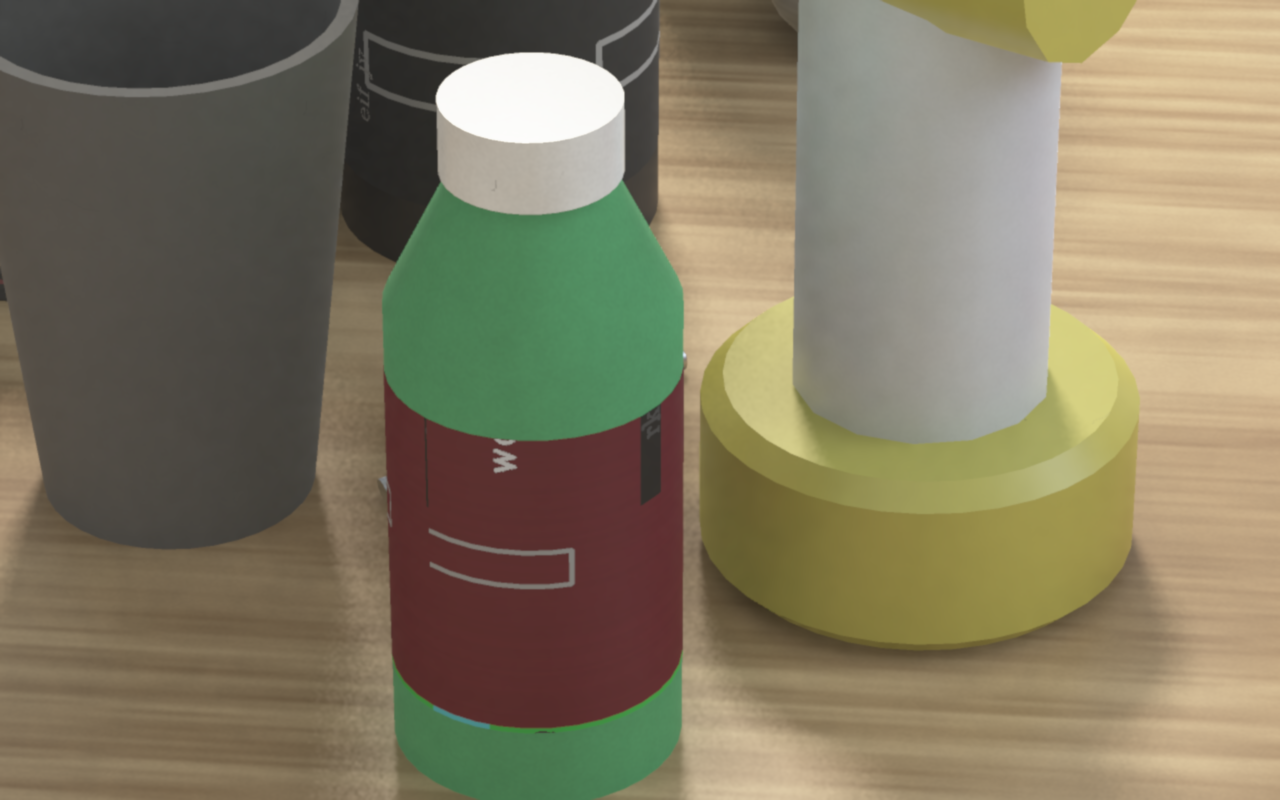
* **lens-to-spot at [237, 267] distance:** 94.2 cm
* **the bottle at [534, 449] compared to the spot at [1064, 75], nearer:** the bottle at [534, 449]
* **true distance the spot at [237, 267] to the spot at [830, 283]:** 10.3 cm
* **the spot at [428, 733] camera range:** 91.1 cm
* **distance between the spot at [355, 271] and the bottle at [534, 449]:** 19.4 cm
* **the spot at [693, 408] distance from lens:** 101.7 cm
